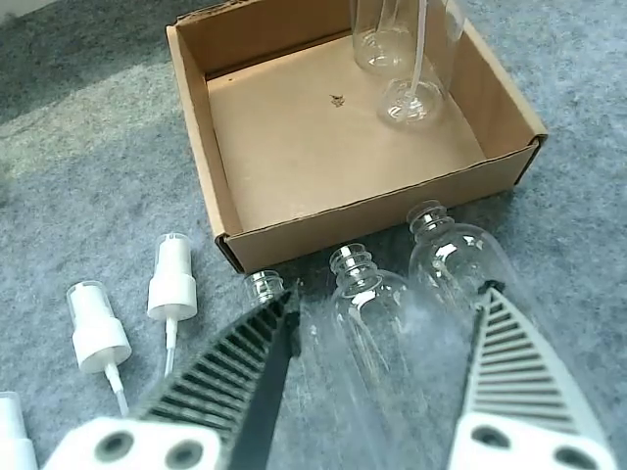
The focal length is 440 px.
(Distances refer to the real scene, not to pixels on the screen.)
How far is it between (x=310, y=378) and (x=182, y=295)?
71 millimetres

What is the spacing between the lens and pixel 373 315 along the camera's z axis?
8.23 inches

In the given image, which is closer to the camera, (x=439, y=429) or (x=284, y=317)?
(x=284, y=317)

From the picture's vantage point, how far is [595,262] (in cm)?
20.8

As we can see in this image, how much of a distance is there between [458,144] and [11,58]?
32.8 cm

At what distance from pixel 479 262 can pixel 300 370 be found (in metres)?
0.10

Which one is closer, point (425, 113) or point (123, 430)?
point (123, 430)

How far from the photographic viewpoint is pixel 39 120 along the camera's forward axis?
296 mm

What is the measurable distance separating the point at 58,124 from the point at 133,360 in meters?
0.17

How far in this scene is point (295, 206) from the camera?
238 millimetres

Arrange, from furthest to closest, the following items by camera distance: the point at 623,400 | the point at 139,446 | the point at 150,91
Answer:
1. the point at 150,91
2. the point at 623,400
3. the point at 139,446

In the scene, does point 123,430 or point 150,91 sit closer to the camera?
point 123,430

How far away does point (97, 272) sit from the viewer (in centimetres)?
23.9

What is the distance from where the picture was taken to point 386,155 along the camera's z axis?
9.68 inches

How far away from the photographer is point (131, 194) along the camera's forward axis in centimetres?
26.0

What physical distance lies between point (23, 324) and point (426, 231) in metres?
0.21

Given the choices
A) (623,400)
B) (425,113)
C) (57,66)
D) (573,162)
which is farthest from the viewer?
(57,66)

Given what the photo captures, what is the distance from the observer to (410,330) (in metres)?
0.20

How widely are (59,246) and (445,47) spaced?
243 millimetres

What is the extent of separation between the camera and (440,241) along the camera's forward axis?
7.78 inches

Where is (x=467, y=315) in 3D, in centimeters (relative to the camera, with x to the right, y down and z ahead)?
(7.1, 3.7, 20.2)

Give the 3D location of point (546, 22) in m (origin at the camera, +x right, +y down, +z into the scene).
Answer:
(0.146, -0.133, 0.277)

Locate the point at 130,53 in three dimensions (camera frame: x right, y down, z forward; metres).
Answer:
(-0.129, -0.128, 0.315)
